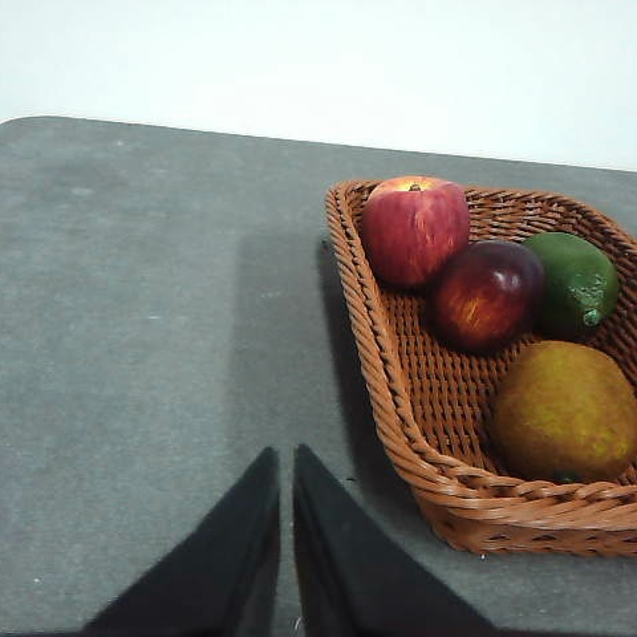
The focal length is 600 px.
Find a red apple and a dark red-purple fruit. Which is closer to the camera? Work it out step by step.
Red apple: pixel (414, 227), depth ≈ 36.7 cm
Dark red-purple fruit: pixel (485, 292), depth ≈ 32.4 cm
Compare the depths: 32.4 < 36.7
Closer to the camera: dark red-purple fruit
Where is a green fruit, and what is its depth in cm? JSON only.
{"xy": [573, 282], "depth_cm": 34.6}
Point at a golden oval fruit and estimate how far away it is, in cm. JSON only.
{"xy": [566, 412], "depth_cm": 25.0}
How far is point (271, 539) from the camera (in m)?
0.102
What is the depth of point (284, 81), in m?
0.678
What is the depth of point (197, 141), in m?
0.674
